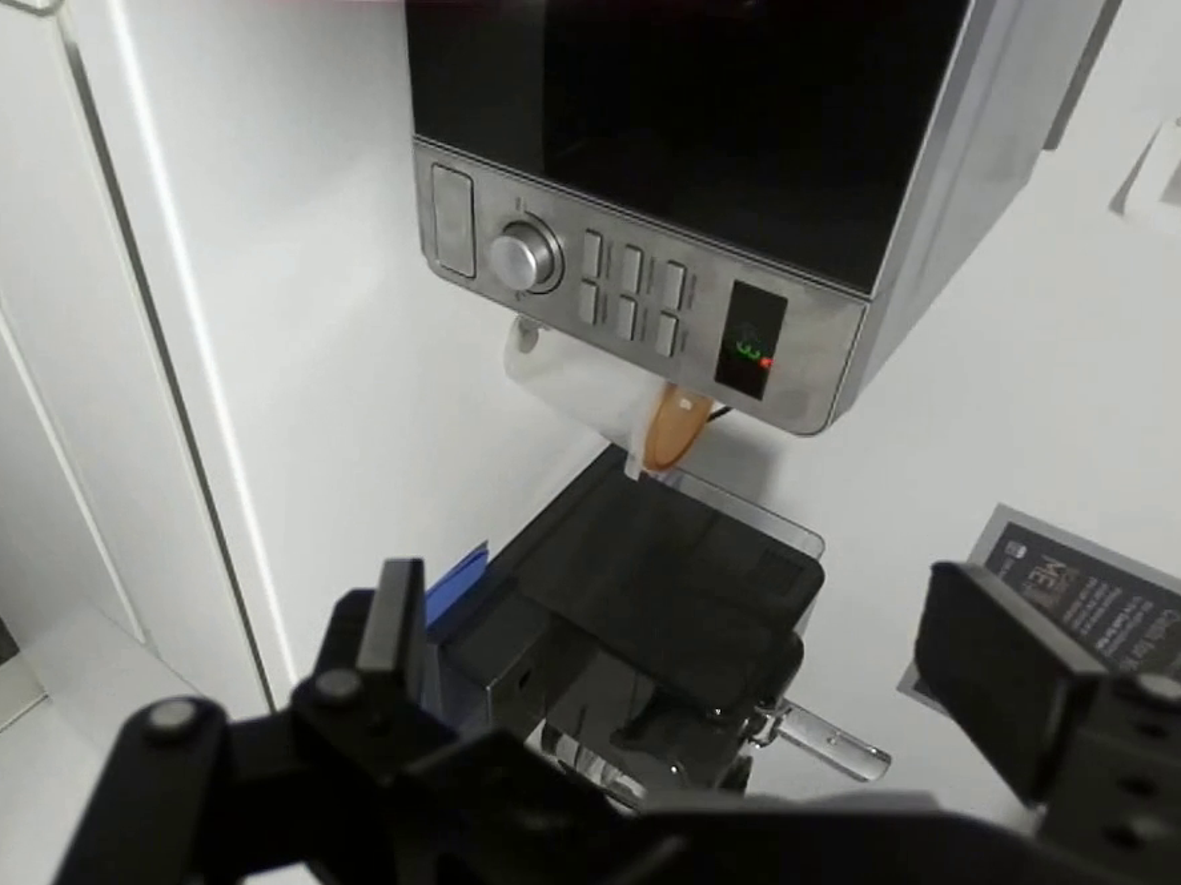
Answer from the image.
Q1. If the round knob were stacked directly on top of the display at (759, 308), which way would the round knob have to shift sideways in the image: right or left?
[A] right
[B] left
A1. A

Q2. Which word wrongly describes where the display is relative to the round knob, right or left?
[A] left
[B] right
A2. A

